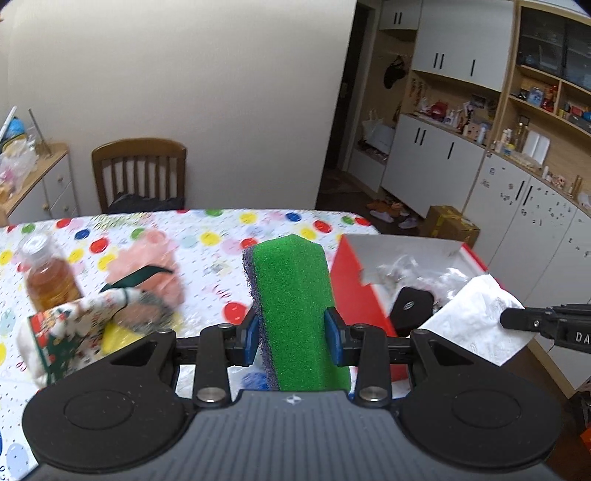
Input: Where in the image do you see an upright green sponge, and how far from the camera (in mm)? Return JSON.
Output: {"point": [296, 307], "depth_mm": 121}
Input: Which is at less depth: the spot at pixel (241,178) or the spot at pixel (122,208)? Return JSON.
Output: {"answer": "spot at pixel (122,208)"}
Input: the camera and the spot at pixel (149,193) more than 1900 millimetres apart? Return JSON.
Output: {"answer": false}
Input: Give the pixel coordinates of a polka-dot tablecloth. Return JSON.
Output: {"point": [222, 237]}
